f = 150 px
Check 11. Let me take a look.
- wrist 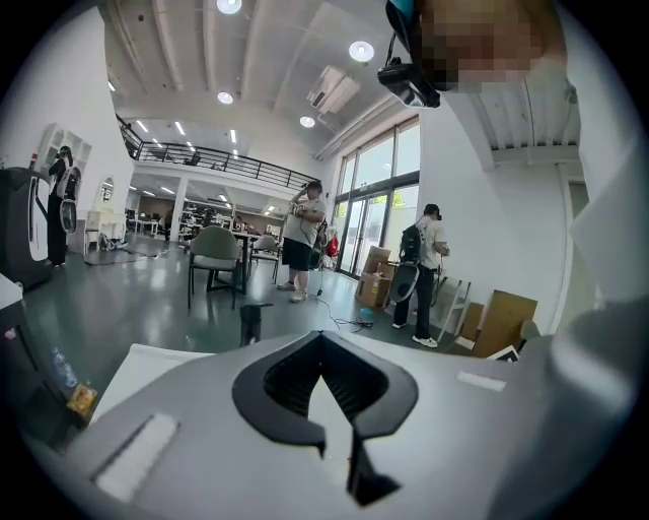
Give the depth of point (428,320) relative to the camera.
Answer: 1.41 m
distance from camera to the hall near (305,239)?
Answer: 1.94 m
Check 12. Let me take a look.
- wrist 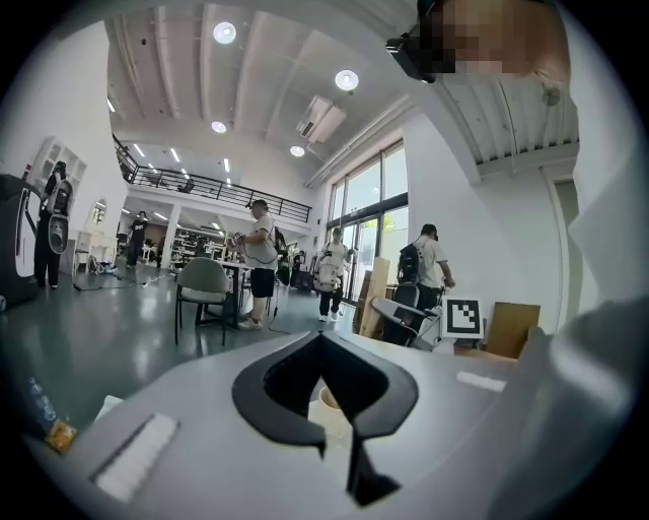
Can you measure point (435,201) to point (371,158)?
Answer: 3.03 m
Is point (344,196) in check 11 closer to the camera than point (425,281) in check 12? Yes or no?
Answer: no
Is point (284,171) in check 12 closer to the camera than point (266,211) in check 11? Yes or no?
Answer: yes
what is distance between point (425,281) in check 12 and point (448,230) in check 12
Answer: 1.17 m
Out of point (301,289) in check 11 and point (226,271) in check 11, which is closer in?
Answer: point (226,271) in check 11
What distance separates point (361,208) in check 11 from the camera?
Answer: 4.33 m
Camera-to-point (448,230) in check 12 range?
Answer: 1.95 m
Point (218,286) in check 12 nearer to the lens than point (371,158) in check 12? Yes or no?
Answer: yes
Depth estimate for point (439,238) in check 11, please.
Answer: 1.43 m
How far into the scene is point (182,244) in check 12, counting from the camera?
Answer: 4.38 m
